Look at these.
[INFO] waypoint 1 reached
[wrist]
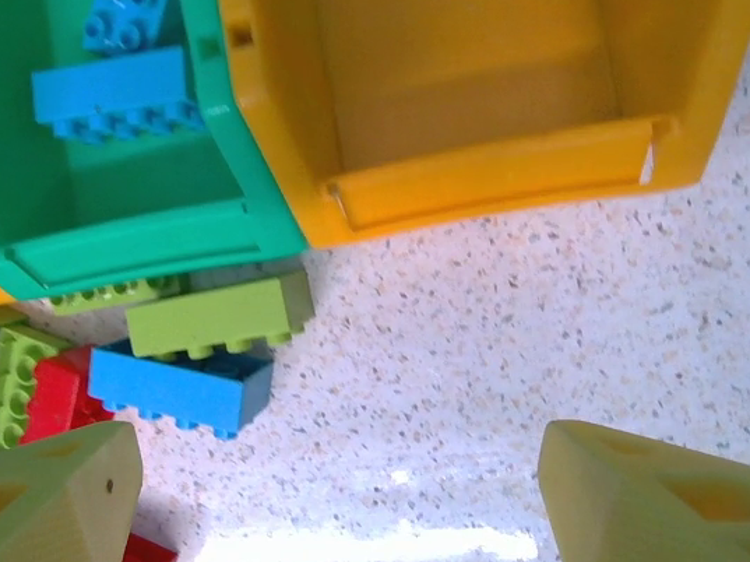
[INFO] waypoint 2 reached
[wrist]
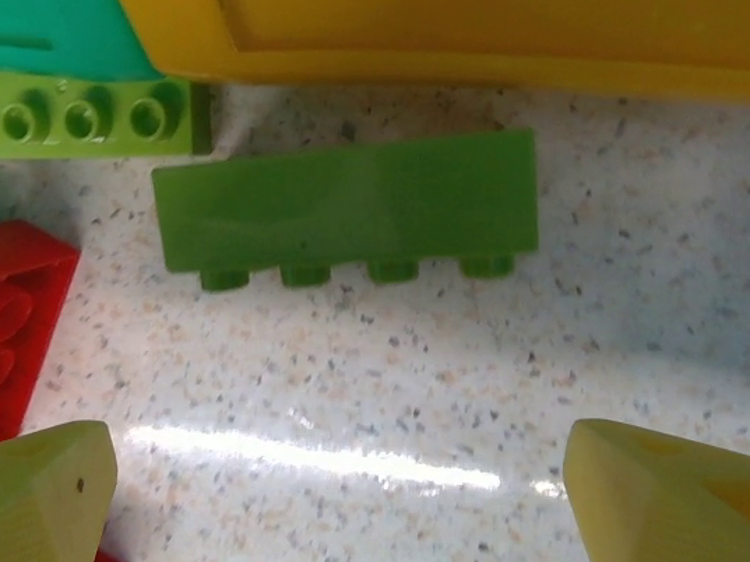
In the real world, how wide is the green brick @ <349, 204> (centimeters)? 1.9 centimeters.
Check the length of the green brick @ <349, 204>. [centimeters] 6.3 centimeters.
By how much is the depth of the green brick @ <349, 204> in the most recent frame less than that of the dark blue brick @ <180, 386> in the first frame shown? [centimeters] 11.2 centimeters.
